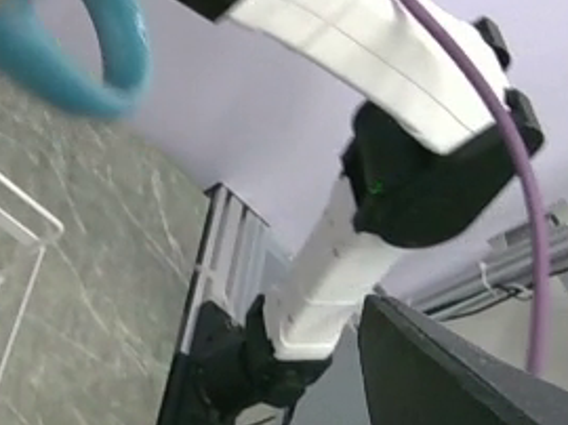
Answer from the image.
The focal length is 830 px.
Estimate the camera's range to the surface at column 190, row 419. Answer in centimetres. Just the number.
77
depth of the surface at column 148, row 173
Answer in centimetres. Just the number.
92
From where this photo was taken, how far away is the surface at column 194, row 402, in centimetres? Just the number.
79
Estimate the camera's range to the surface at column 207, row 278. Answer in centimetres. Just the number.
91
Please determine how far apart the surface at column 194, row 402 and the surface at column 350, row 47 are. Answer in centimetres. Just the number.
46
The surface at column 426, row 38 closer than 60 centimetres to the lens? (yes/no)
Yes.
